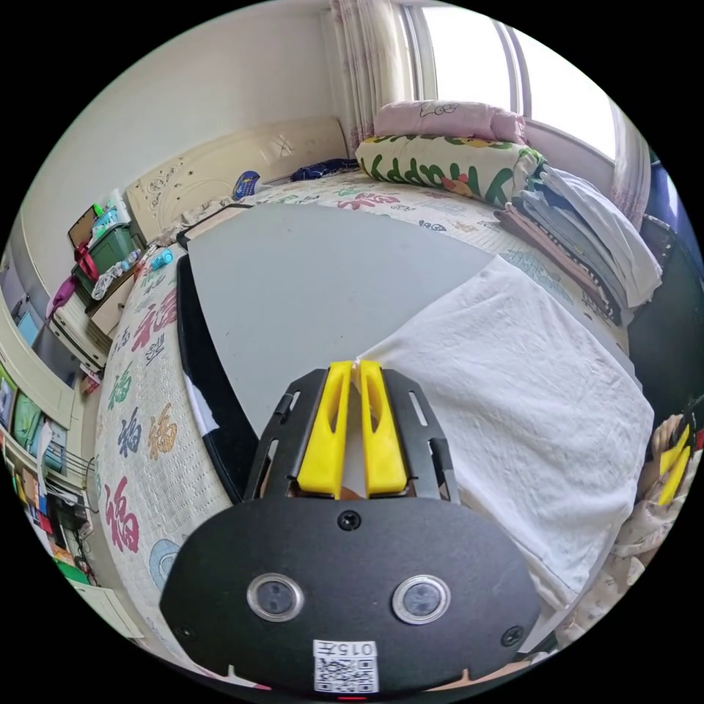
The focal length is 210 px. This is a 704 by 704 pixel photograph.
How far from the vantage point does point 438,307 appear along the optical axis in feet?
1.326

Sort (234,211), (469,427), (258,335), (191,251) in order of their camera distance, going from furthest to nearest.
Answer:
(234,211) → (191,251) → (258,335) → (469,427)

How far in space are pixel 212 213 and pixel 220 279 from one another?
81.32 inches

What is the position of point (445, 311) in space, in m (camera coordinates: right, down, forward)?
(0.190, -0.097, 0.395)

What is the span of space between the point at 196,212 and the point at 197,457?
9.444 ft

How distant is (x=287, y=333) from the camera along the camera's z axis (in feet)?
1.333

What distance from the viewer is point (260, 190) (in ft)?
6.781

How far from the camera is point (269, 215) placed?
1057 millimetres

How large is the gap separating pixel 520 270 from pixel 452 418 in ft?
1.788

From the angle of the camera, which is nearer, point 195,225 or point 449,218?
point 449,218

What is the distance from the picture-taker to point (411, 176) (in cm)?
128.1

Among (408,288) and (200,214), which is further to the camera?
(200,214)

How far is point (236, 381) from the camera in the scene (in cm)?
35.5

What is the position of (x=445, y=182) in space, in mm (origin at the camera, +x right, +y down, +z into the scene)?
(699, -1339, 1136)

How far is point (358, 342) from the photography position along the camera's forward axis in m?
0.370

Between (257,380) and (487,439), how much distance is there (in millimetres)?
393

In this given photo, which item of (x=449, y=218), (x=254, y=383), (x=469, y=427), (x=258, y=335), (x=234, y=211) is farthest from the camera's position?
(x=234, y=211)

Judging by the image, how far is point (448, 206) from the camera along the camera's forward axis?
911 millimetres

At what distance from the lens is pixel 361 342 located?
1.214ft

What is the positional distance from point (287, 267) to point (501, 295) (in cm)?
59.9

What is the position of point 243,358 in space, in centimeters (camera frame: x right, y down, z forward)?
(-22.5, 0.1, 38.5)

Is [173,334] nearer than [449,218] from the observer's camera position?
Yes

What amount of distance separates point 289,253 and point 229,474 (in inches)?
26.24
